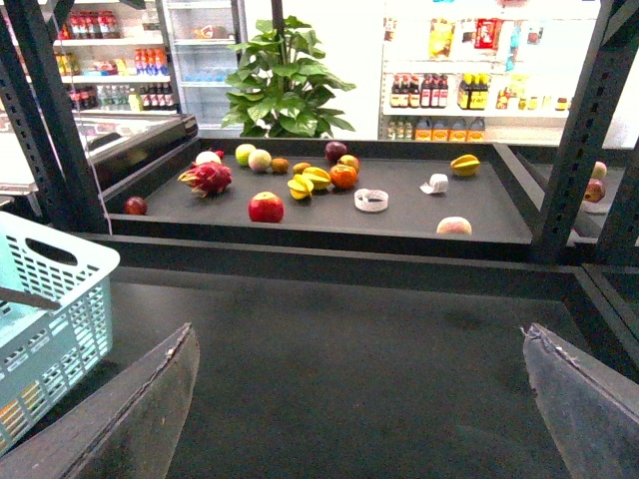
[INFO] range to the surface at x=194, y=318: 75.5 centimetres
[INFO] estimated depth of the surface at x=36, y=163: 87.3 centimetres
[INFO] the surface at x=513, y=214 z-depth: 110.8 centimetres
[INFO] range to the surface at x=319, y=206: 118.1 centimetres
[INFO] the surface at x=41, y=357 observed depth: 49.5 centimetres
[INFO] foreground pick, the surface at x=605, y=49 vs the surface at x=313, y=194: The surface at x=605, y=49
